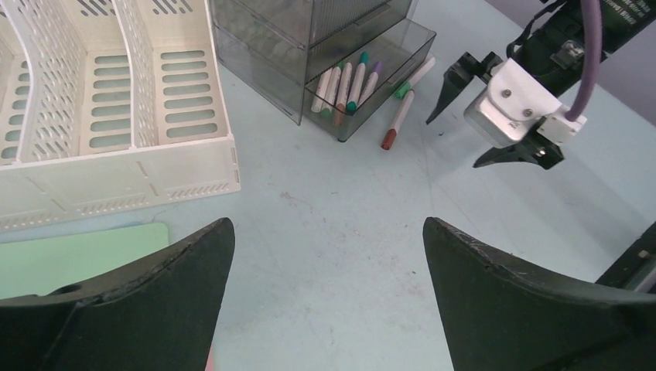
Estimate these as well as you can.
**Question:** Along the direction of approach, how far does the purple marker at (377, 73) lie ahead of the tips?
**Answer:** 14 in

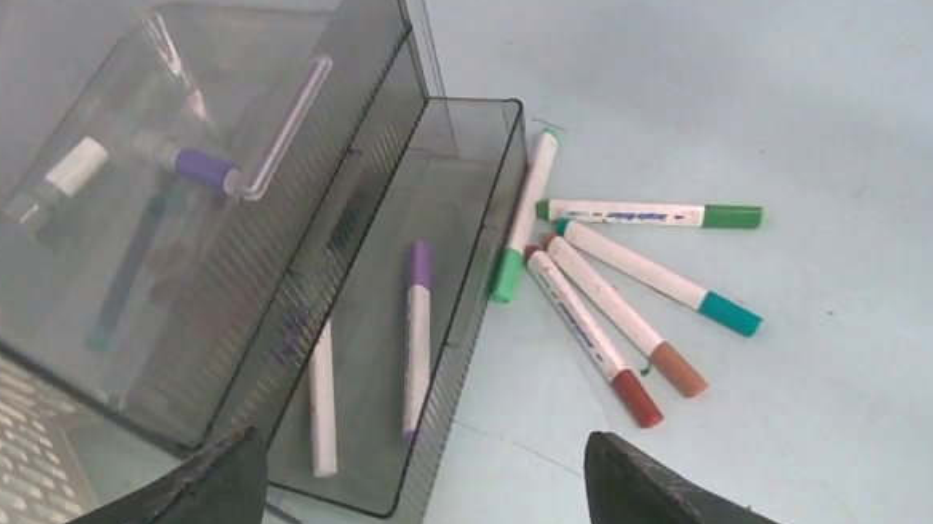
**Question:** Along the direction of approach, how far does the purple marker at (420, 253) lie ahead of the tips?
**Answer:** 9 in

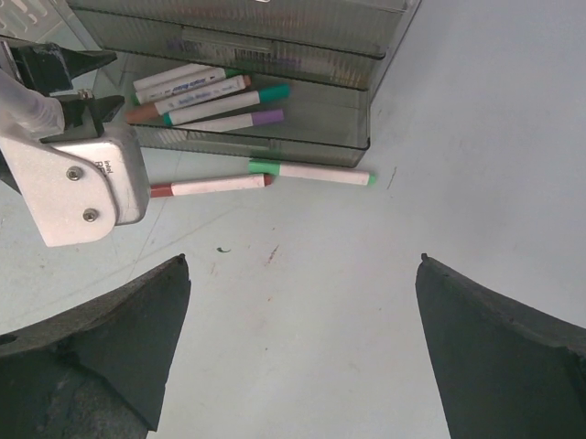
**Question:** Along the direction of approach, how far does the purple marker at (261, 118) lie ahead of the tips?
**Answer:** 9 in

